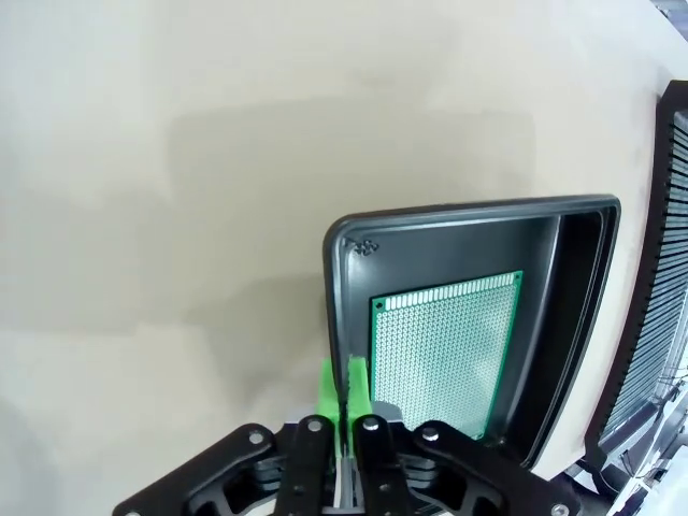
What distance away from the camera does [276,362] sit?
193 mm

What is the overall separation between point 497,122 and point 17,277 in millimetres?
265

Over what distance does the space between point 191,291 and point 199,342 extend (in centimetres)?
2.6

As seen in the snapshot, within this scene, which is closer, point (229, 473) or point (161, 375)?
point (229, 473)

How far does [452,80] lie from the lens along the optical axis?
0.187 meters

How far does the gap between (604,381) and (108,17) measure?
1.791ft

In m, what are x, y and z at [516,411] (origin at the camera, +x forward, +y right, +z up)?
(0.200, 0.101, -0.087)

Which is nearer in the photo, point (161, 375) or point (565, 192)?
point (161, 375)

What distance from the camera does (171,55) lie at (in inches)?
5.23

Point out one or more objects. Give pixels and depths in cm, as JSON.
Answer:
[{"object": "green perforated board", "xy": [445, 349], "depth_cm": 16.8}]

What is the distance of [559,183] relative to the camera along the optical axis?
0.243m

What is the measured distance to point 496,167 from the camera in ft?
0.704

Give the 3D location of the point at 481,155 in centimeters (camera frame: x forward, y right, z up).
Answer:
(20.8, 7.9, 6.2)

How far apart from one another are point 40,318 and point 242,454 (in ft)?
0.407

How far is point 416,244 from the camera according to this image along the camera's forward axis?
0.468 feet

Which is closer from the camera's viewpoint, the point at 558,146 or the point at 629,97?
the point at 558,146

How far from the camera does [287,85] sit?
0.156 metres

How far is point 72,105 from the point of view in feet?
0.399
